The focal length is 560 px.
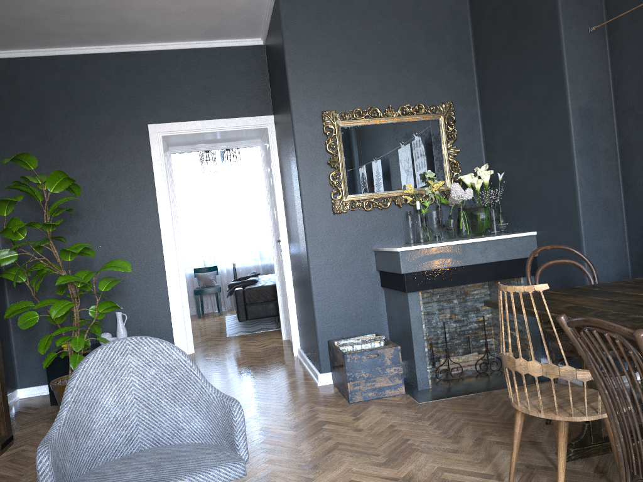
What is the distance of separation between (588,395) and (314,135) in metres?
2.68

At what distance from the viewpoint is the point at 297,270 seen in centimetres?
478

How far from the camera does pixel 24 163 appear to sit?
386cm

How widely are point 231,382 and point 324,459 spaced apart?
192 centimetres

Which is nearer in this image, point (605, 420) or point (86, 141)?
point (605, 420)

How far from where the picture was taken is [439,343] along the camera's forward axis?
4.30m

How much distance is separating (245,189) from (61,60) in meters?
4.94

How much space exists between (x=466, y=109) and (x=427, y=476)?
2918mm

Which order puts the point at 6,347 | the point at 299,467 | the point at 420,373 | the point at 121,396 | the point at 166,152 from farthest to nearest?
the point at 166,152, the point at 6,347, the point at 420,373, the point at 299,467, the point at 121,396

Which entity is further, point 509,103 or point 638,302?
point 509,103

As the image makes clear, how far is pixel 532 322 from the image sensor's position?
153 inches

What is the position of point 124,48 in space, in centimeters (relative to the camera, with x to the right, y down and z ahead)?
(-176, -180, 499)

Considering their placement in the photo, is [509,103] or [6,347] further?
[6,347]

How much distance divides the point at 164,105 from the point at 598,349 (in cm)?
448

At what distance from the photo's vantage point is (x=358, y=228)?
13.9ft

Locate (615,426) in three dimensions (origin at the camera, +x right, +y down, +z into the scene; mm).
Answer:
(824, 496, 1563)

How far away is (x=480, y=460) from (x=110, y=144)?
4.05 metres

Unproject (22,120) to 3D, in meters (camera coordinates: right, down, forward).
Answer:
(-2.61, -1.12, 4.85)

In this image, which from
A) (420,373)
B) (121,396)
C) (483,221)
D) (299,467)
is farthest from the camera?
(483,221)

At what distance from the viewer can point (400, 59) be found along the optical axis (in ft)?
14.0

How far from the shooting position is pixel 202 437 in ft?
6.70

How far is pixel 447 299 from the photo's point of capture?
4305mm

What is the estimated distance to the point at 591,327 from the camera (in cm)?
146
